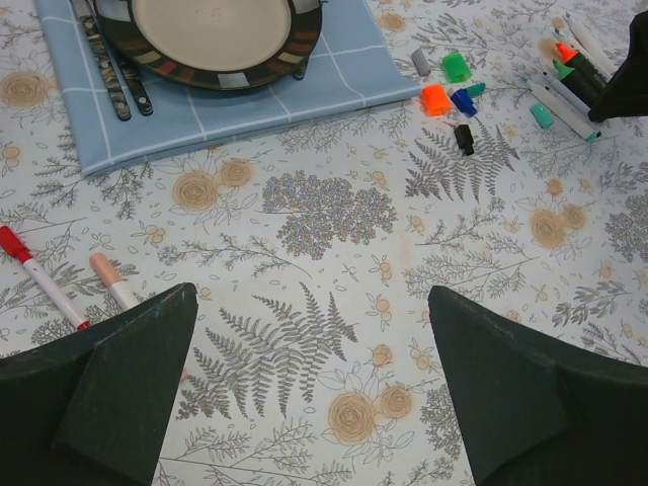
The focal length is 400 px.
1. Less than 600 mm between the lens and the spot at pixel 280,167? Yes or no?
Yes.
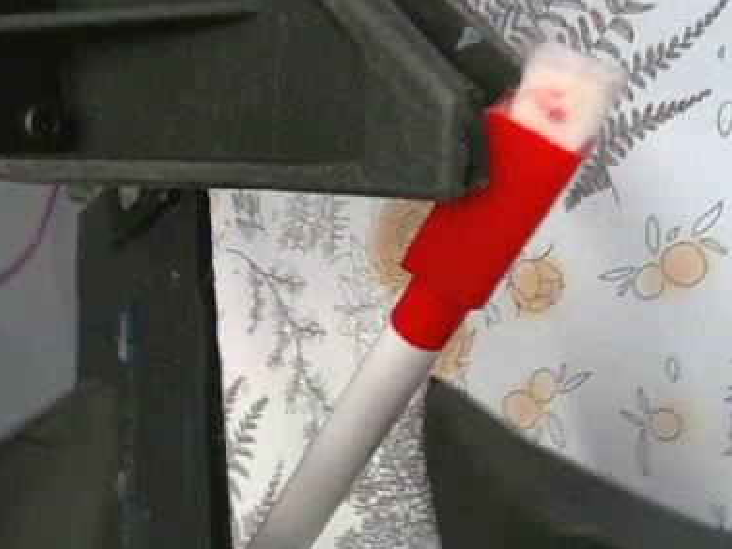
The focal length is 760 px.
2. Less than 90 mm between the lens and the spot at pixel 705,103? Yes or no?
No.
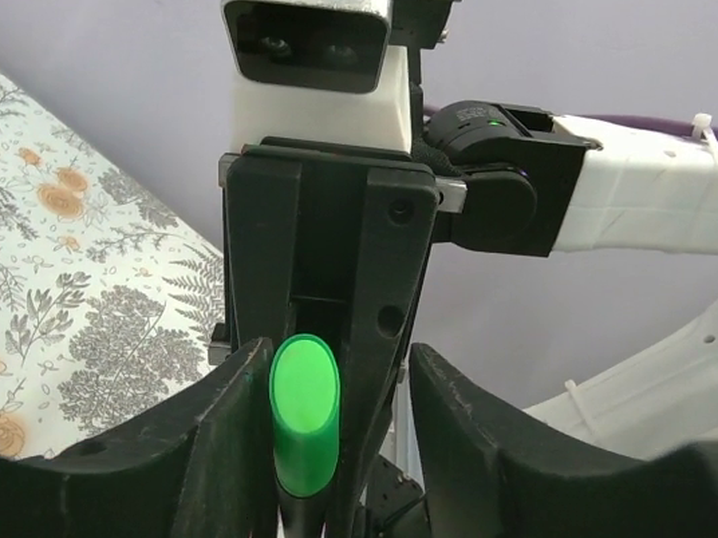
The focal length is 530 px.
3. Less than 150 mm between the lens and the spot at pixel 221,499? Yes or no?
Yes.
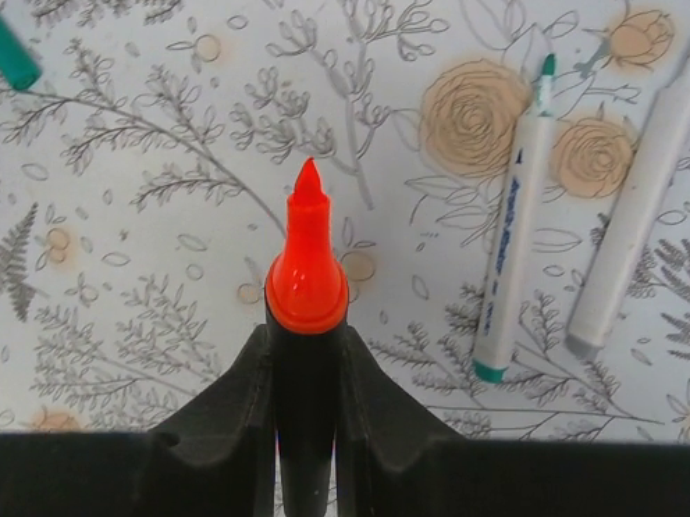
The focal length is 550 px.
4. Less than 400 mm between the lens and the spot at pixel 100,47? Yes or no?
Yes.
